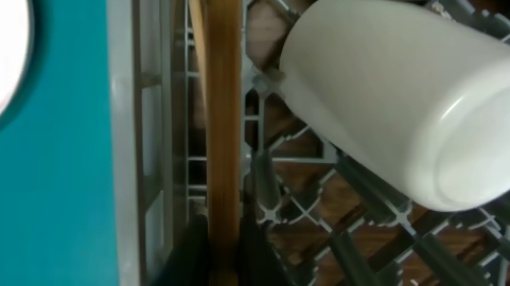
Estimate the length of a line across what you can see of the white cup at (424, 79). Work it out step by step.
Actual size ~ 6.0 cm
Edges: (381, 177), (451, 21)
Size in pixels = sqrt((451 - 381)**2 + (177 - 21)**2) = 171 px
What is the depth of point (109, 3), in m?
0.122
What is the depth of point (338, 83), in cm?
13.0
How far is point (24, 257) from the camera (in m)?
0.250
